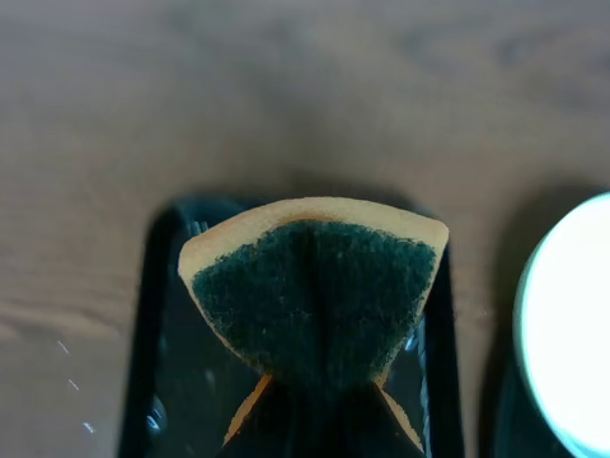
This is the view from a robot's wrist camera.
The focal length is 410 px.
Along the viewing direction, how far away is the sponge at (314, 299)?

8.1 centimeters

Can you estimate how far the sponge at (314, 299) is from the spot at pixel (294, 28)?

32.4 centimeters

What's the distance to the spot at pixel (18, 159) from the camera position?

29.2 centimeters

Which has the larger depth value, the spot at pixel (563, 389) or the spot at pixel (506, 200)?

the spot at pixel (506, 200)

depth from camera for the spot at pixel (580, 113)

35.1 centimeters

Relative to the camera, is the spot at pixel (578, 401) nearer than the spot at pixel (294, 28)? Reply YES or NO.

YES

